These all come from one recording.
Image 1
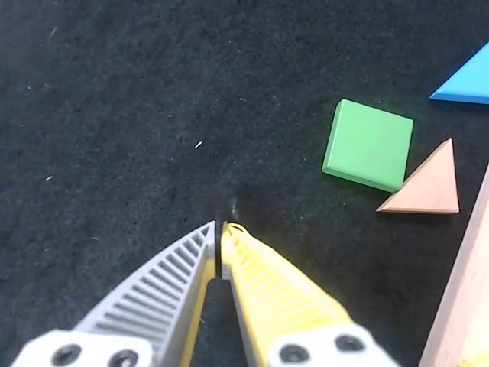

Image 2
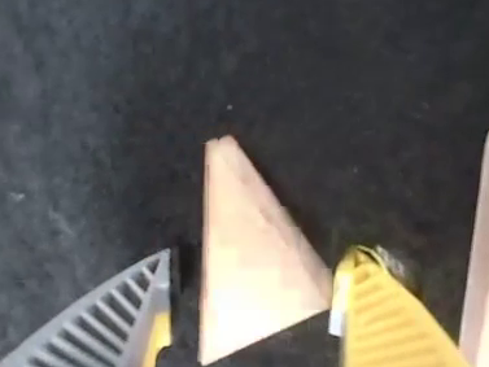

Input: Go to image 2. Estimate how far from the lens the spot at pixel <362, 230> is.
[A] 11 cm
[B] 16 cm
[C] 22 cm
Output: A
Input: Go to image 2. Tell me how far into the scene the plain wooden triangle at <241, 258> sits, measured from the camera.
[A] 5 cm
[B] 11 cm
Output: B
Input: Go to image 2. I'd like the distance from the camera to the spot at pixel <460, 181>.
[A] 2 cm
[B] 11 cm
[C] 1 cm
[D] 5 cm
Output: B
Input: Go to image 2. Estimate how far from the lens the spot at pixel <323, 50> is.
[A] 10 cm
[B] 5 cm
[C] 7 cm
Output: A
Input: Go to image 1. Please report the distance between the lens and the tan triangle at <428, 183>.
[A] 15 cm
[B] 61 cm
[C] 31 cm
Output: A
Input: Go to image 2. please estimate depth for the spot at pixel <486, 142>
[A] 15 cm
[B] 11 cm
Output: B
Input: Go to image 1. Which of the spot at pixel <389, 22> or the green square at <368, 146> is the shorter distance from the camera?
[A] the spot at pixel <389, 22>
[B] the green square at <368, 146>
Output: B
